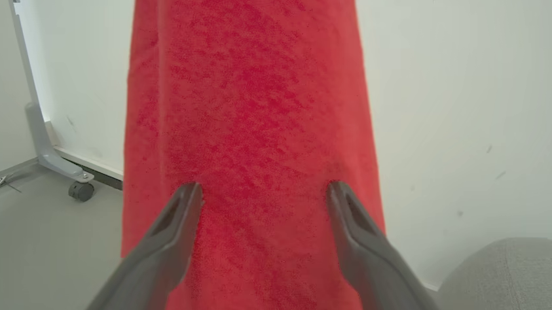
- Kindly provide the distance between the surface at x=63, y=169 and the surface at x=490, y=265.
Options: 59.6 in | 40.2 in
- 40.2 in
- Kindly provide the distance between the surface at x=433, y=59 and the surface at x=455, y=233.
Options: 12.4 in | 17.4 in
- 12.4 in
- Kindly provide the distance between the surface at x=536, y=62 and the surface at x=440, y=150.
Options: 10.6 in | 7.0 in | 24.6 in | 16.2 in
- 7.0 in
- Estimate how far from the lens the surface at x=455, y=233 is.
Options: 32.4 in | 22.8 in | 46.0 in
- 22.8 in
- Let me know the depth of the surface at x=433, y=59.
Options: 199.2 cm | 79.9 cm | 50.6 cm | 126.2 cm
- 50.6 cm
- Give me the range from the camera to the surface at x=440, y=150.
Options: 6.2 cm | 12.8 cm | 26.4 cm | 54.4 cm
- 54.4 cm
